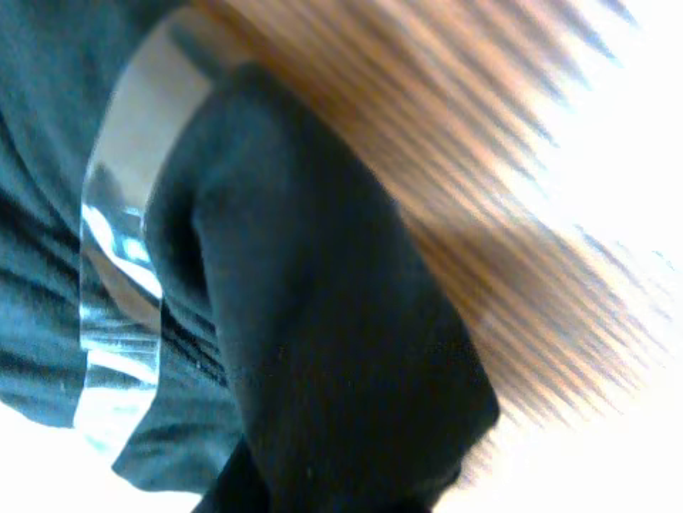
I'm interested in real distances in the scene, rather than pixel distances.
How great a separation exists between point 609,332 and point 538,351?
0.013 meters

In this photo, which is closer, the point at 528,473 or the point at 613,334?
the point at 613,334

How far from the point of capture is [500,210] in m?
0.085

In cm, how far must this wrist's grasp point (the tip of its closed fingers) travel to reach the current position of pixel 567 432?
5.5

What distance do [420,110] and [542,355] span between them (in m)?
0.054

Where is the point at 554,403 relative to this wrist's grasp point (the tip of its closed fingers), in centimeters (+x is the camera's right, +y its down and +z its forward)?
(5.1, -0.3, 0.3)

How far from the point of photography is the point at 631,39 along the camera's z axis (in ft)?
0.226

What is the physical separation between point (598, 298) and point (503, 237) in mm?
20

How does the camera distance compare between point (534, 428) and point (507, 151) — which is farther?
point (534, 428)

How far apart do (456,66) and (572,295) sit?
0.152 ft

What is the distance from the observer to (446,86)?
0.259 feet

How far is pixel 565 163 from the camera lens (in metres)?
0.079

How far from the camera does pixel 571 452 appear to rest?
102mm

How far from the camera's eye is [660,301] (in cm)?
8.3

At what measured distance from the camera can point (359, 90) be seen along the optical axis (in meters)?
0.083

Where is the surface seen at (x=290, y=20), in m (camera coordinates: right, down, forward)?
(-0.009, -0.042, 0.082)

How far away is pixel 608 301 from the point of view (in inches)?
3.38

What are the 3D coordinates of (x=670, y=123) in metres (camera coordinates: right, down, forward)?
(0.049, -0.020, 0.072)

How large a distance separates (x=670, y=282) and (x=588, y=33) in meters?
0.044

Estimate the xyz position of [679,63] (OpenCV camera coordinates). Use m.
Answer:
(0.048, -0.028, 0.069)

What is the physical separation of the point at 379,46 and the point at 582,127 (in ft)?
0.117

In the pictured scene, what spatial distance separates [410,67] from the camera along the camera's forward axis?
79 millimetres

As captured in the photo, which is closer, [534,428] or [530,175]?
[530,175]
